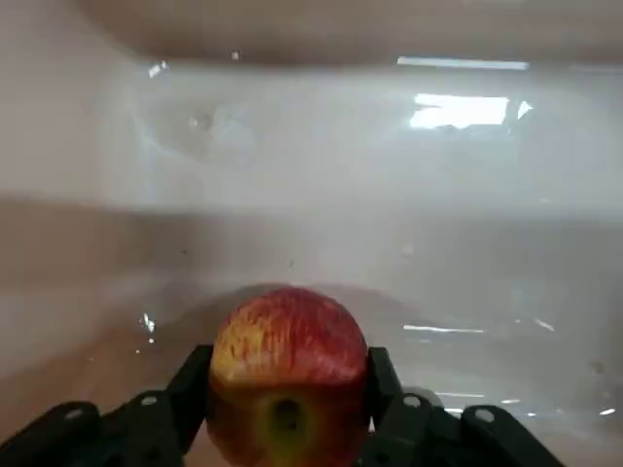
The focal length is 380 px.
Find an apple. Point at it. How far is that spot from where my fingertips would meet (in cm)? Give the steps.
Where the fingertips would meet: pixel (293, 361), depth: about 15.6 cm
Apple: pixel (286, 379), depth: about 12.1 cm
Ahead = object depth - fingertip depth = 12.1 - 15.6 = -3.5 cm
Right of the fingertips: about 0.0 cm
Down from the fingertips: about -0.5 cm
Total distance = sqrt(ahead^2 + right^2 + down^2) = sqrt((-3.5)^2 + 0.0^2 + (-0.5)^2) = 3.5 cm
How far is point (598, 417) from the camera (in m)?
0.20
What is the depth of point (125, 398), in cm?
20.3
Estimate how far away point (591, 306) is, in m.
0.19
